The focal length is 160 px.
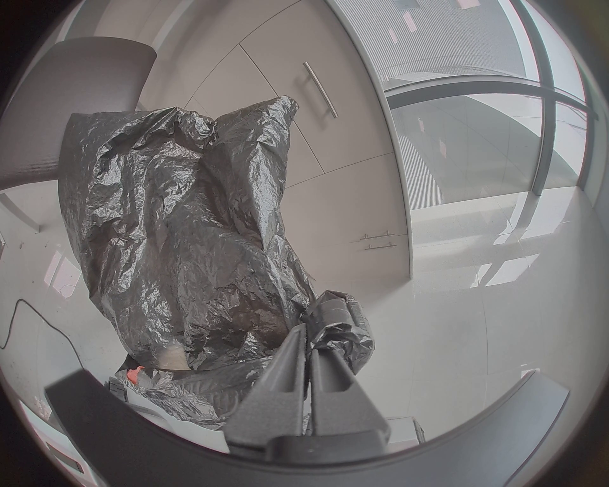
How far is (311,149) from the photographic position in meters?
0.444

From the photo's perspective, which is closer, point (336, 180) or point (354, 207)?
point (336, 180)

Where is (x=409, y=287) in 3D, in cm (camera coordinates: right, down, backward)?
(62.6, 26.3, -85.5)

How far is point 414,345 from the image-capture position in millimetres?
662

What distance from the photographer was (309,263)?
1.036 metres

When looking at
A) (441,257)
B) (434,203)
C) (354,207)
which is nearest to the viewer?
(354,207)

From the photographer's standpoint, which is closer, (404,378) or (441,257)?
(404,378)

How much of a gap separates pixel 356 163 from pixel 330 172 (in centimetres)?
8.6

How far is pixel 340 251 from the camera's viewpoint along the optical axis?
84.2 cm

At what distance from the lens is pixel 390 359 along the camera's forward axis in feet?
2.244

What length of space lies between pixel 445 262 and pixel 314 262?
0.829 m

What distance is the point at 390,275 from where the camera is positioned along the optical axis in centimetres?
92.2

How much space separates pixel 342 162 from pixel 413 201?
87.7cm

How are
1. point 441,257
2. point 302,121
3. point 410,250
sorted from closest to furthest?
1. point 302,121
2. point 410,250
3. point 441,257

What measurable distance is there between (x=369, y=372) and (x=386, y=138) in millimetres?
1032

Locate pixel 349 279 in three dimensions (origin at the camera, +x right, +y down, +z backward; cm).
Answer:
(31.3, 25.1, -109.8)

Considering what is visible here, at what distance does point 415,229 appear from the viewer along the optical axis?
40.97 inches

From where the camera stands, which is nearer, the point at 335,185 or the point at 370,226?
the point at 335,185

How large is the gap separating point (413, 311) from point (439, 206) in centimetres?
82.5

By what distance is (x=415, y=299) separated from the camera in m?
0.797

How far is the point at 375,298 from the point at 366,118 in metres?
0.934

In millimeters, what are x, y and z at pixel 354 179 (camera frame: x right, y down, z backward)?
(163, -206, -490)

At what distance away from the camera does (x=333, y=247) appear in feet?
2.716
